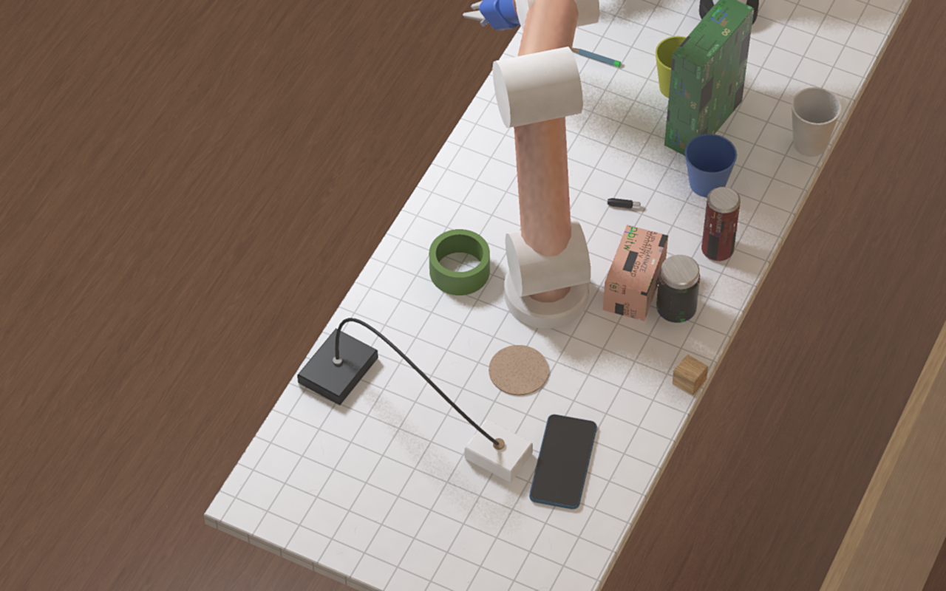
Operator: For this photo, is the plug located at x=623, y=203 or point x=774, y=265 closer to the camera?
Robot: The plug located at x=623, y=203
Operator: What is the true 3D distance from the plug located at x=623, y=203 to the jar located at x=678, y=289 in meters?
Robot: Approx. 0.26 meters
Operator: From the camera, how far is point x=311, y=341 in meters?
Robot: Approx. 5.08 meters
